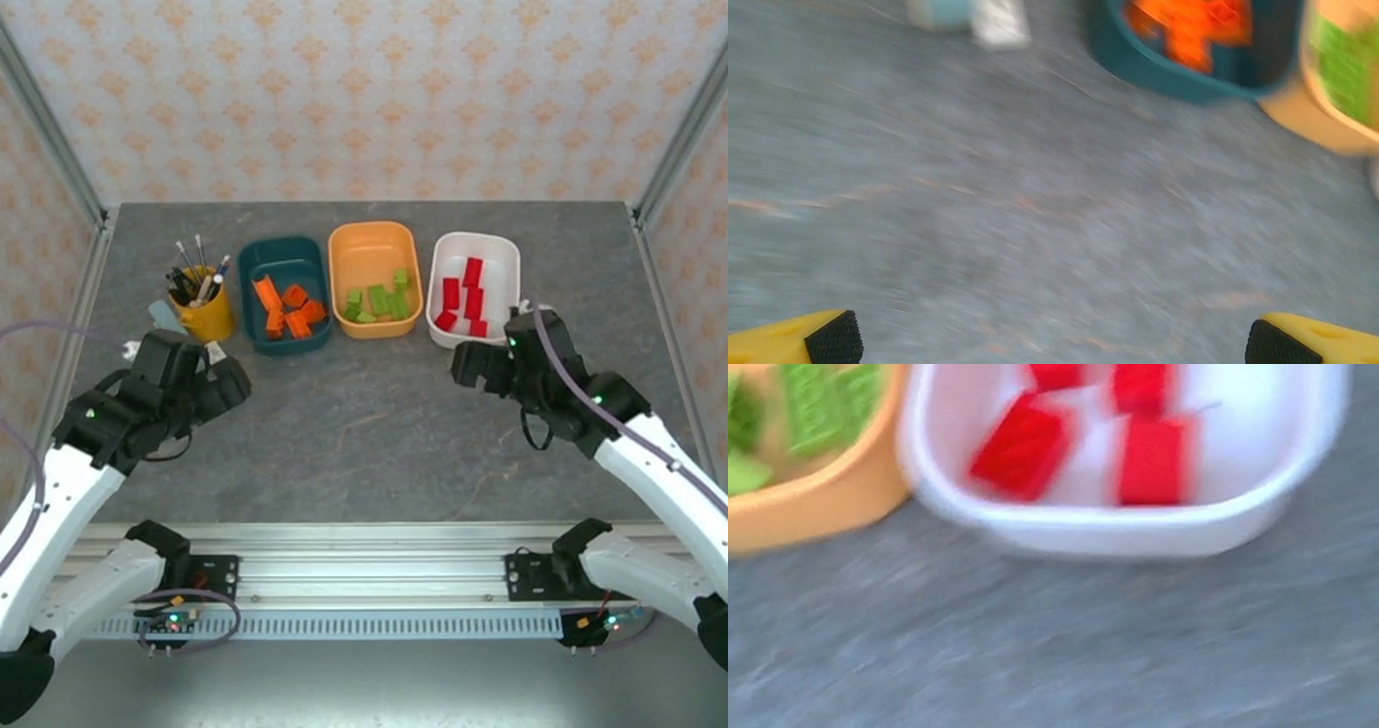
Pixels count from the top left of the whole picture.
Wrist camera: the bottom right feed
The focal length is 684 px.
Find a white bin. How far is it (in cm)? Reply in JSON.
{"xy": [1243, 518], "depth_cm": 24.1}
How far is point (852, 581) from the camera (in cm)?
34.6
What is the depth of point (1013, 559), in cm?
32.4
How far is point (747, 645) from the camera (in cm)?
35.3
